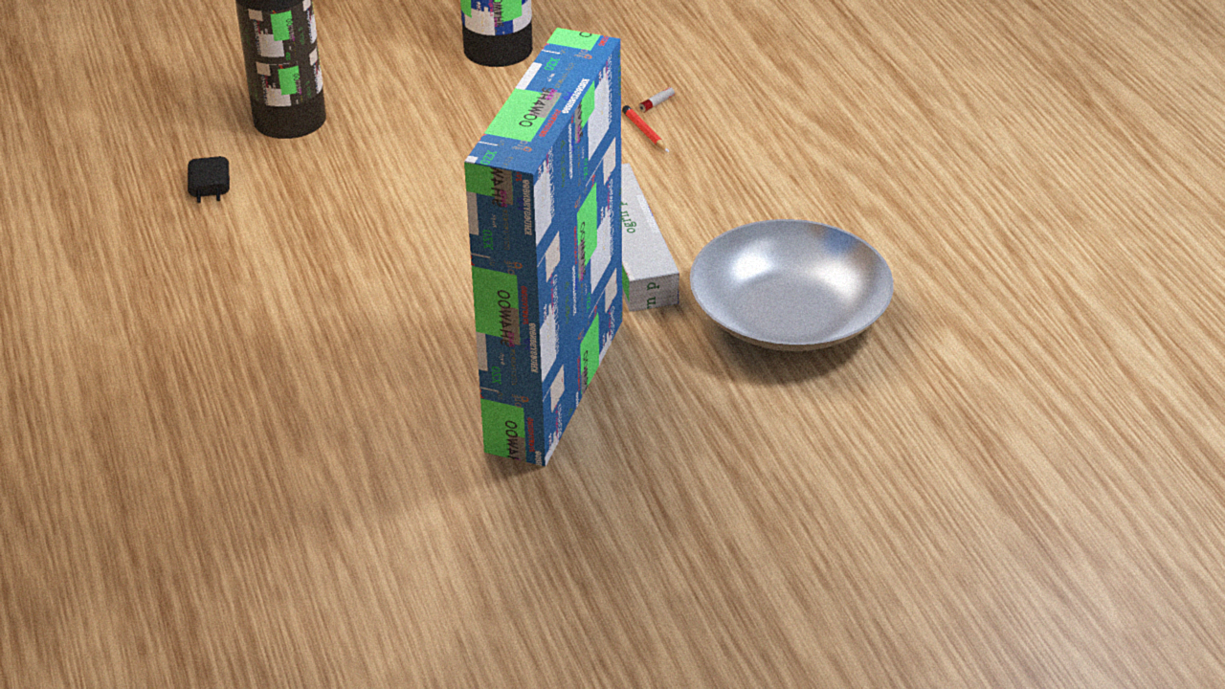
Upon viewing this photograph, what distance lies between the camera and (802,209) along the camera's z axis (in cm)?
191.3

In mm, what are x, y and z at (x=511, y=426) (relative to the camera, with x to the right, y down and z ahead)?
(-84, 68, 1619)

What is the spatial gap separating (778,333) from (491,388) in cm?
30.0

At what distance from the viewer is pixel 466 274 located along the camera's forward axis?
1.84 meters

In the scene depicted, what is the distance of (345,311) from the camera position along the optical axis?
1.80 m

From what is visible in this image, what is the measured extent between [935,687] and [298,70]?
0.93 m

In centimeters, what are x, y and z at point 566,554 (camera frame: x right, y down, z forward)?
(-3.7, 16.7, 155.9)

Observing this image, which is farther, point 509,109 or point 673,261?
point 673,261

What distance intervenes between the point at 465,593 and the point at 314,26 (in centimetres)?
70.2

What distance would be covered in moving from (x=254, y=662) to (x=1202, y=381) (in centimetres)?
84.7

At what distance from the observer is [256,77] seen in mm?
1974

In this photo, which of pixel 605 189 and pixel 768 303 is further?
pixel 768 303

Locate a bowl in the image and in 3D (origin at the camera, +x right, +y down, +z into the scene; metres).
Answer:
(791, 283), at (0.167, -0.056, 1.817)

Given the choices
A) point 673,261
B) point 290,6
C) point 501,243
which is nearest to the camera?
point 501,243

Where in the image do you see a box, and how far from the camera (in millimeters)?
(546,242), 1512 millimeters

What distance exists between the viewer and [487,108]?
205.5 centimetres

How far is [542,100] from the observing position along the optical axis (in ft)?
4.99

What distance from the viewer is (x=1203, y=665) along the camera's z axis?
4.809ft

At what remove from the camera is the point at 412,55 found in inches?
84.09
